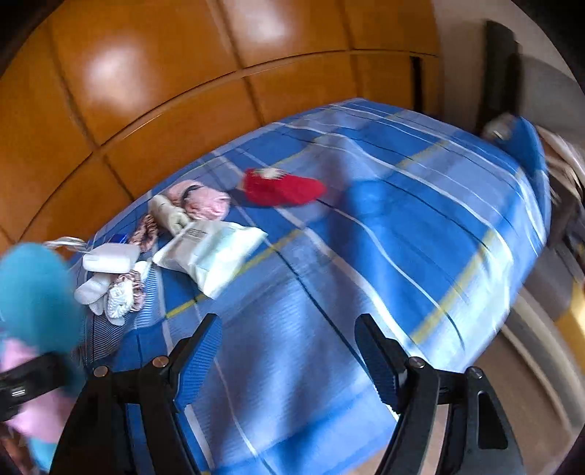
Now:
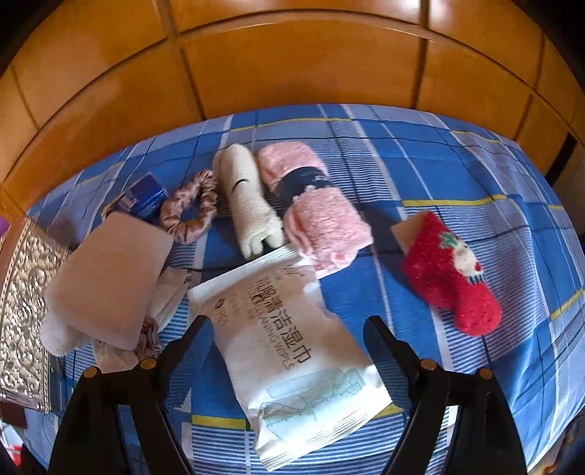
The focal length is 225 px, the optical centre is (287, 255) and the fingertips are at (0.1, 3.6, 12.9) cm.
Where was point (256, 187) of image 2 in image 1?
[169, 205]
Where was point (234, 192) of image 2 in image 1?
[159, 212]
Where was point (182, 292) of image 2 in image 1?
[150, 262]
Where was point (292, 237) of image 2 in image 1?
[190, 214]
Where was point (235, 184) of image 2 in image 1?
[159, 209]
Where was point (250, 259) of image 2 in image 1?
[176, 233]
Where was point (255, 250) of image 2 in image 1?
[177, 228]
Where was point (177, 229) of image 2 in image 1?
[140, 245]
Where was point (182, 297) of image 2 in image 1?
[151, 263]
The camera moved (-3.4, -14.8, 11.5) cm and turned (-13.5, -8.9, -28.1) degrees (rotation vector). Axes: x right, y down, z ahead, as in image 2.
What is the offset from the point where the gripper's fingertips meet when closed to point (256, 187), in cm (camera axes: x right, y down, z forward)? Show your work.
Match in image 1: (169, 205)
Lens distortion: too large to triangulate
Depth ≈ 15.4 cm
Right of the camera ≈ -2.2 cm
Down from the camera ≈ -4.9 cm
From the fingertips = (right, down, depth) - fingertips = (-2.2, -4.9, 15.4) - (0.1, 3.6, 12.9) = (-2.3, -8.5, 2.5) cm
Between the fingers? no
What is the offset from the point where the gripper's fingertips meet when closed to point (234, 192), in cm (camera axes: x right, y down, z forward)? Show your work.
Match in image 1: (159, 212)
Lens distortion: too large to triangulate
Depth ≈ 15.1 cm
Right of the camera ≈ -3.7 cm
Down from the camera ≈ -4.5 cm
From the fingertips = (right, down, depth) - fingertips = (-3.7, -4.5, 15.1) - (0.1, 3.6, 12.9) = (-3.8, -8.1, 2.2) cm
Between the fingers? no
